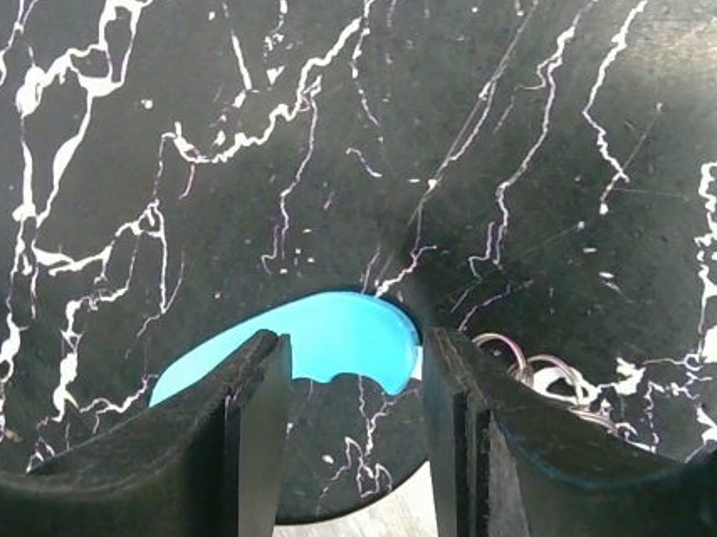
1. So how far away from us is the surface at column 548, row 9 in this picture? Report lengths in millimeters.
167 mm.
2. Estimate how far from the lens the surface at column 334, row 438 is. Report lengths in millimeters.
223 mm.
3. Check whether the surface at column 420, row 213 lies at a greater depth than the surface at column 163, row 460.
Yep.
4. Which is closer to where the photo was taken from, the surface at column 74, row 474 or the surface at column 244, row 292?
The surface at column 74, row 474.
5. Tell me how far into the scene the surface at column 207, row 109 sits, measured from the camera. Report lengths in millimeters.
218 mm.
